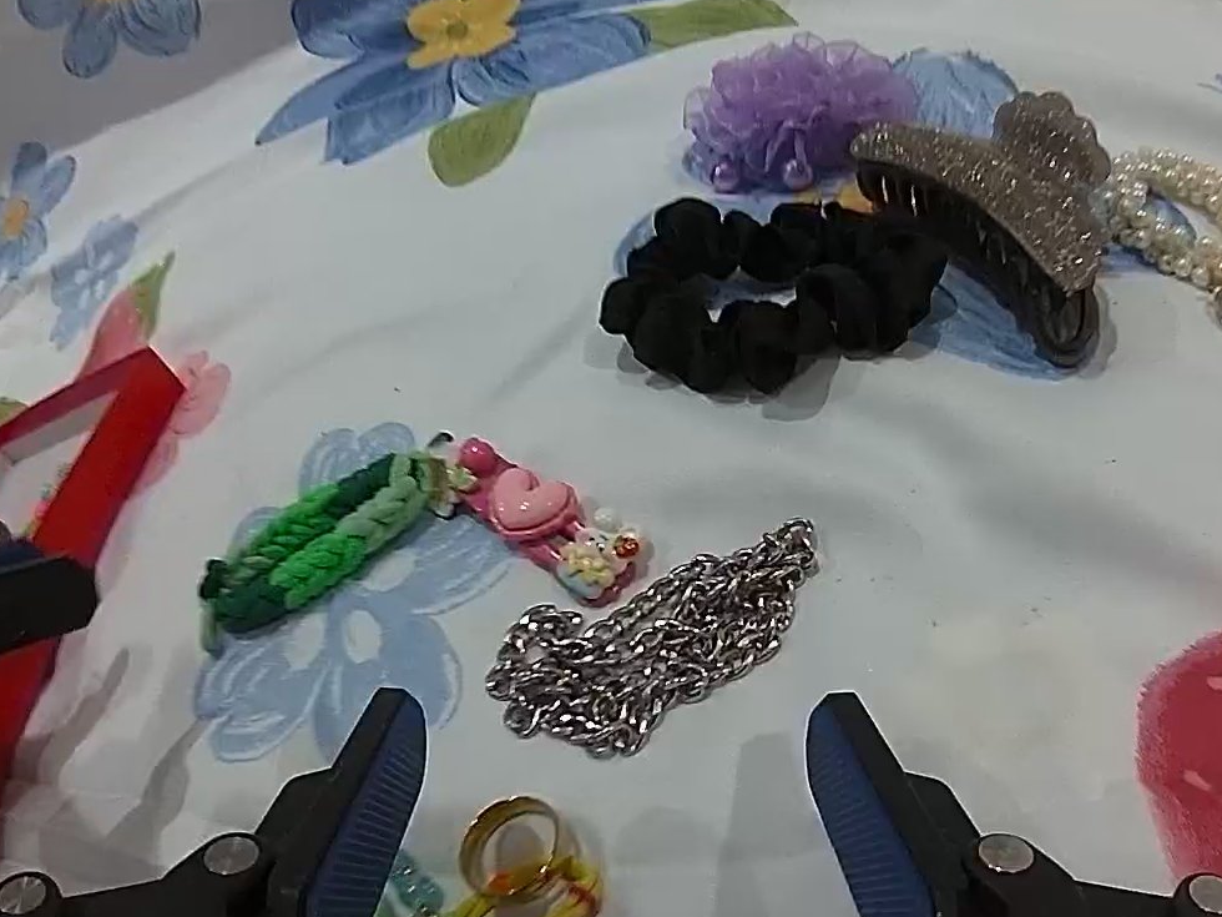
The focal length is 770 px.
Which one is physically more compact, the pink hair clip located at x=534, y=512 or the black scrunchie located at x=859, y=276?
pink hair clip
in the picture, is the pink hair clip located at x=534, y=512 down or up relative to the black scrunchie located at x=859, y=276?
down
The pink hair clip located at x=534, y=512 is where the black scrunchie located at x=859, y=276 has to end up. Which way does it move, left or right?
left
